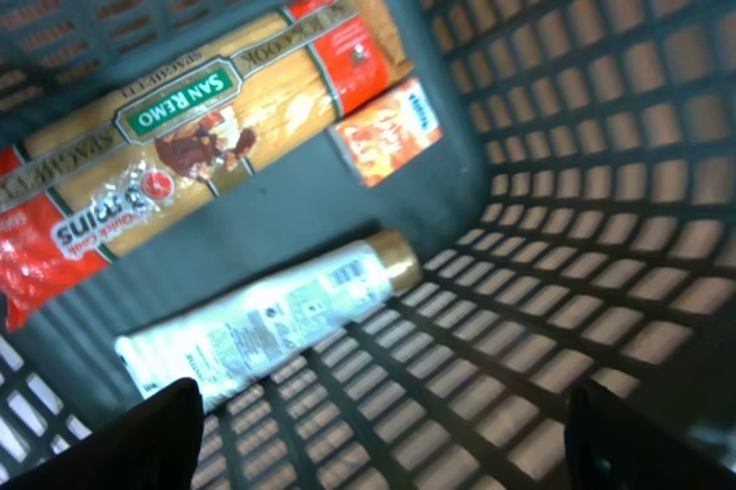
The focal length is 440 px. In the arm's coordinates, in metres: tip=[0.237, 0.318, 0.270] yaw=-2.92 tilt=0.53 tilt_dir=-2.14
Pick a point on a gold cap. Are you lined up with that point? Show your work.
Gold cap: pixel (390, 244)
Where the gripper would land: (246, 260)
Error right in the image ≈ 0.099 m
Error up in the image ≈ 0.013 m
Image right, in the arm's axes = (cos(yaw), sin(yaw)) = (cos(-2.92), sin(-2.92)) = (-0.976, -0.220)
Image up, in the arm's axes = (-sin(yaw), cos(yaw)) = (0.220, -0.976)
Move = error right × image right + error up × image up = 0.099 × (-0.976, -0.220) + 0.013 × (0.220, -0.976) = (-0.094, -0.034) m
Goal = tip + move = (0.237, 0.318) + (-0.094, -0.034) = (0.143, 0.284) m
Distance to move = √((-0.094)² + (-0.034)²) = 0.100 m
Lined up (within 0.02 m)? 0.100 ≥ 0.02, so no
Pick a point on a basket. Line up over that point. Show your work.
Basket: pixel (599, 211)
Where the gripper would land: (246, 260)
Error right in the image ≈ 0.209 m
Error up in the image ≈ 0.039 m
Image right, in the arm's axes = (cos(yaw), sin(yaw)) = (cos(-2.92), sin(-2.92)) = (-0.976, -0.220)
Image up, in the arm's axes = (-sin(yaw), cos(yaw)) = (0.220, -0.976)
Move = error right × image right + error up × image up = 0.209 × (-0.976, -0.220) + 0.039 × (0.220, -0.976) = (-0.195, -0.084) m
Goal = tip + move = (0.237, 0.318) + (-0.195, -0.084) = (0.042, 0.234) m
Distance to move = √((-0.195)² + (-0.084)²) = 0.212 m
Lined up already (within 0.02 m)? 0.212 ≥ 0.02, so no
